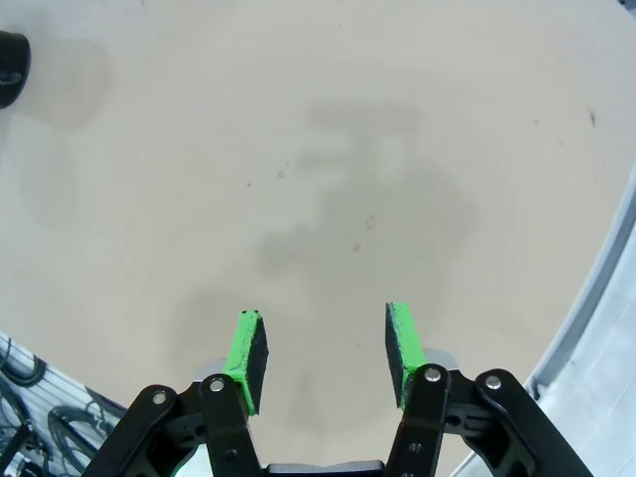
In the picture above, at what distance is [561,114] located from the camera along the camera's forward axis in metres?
0.260

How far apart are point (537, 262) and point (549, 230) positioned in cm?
3.1

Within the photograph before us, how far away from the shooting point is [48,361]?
1.090 ft

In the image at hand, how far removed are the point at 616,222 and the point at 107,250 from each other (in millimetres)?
486

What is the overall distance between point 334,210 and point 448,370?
0.191 metres

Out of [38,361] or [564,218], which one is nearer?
[564,218]

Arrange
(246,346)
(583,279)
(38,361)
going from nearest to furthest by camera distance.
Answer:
1. (246,346)
2. (583,279)
3. (38,361)

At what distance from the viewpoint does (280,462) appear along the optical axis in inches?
14.07

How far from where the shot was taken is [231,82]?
26.2cm

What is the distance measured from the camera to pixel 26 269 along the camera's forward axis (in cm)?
30.3

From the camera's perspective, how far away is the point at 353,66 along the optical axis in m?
0.258

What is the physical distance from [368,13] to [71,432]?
0.757 m

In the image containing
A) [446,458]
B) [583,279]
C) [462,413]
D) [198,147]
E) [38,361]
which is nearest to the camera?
[462,413]

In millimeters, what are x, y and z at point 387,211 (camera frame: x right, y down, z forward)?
(54, -21, 286)

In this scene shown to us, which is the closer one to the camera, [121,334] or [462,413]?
[462,413]

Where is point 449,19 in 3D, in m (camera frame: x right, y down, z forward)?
(0.104, -0.174, 0.246)

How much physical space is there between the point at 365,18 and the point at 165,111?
17.2 cm

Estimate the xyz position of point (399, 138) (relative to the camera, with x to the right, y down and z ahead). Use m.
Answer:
(0.062, -0.076, 0.271)

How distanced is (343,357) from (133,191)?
0.232m

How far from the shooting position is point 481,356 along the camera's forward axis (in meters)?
0.319

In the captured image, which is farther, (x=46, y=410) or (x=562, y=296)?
(x=46, y=410)

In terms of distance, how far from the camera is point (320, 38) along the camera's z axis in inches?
9.95

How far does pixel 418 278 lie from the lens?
0.299m
